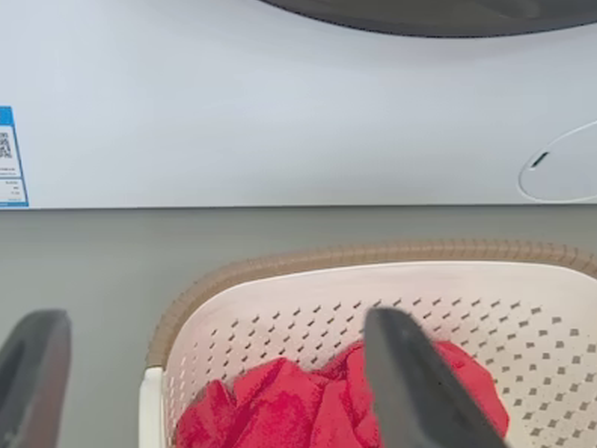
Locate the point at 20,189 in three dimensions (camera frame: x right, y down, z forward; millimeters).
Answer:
(-186, -23, 477)

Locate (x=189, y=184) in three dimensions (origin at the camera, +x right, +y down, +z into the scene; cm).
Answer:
(-7.5, -2.7, 50.1)

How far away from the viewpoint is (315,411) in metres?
0.466

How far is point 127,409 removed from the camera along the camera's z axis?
479 mm

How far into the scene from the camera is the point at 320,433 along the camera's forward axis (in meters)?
0.447

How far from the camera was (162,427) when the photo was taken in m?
0.327

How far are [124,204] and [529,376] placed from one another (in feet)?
0.969

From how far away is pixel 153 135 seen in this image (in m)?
0.447

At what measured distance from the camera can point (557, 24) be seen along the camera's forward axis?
38.3cm

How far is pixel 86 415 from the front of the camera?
0.472m

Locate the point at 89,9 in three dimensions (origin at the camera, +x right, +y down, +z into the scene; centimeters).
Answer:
(-10.2, -10.5, 35.2)

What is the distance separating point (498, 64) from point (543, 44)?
0.084ft

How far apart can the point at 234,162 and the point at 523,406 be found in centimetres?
25.2

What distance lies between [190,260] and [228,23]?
218mm

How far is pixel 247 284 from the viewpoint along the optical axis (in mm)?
395

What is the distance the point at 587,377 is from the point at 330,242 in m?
0.204

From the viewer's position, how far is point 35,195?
0.486 meters

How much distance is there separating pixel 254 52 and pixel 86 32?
89 millimetres

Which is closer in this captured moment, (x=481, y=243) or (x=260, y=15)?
(x=260, y=15)
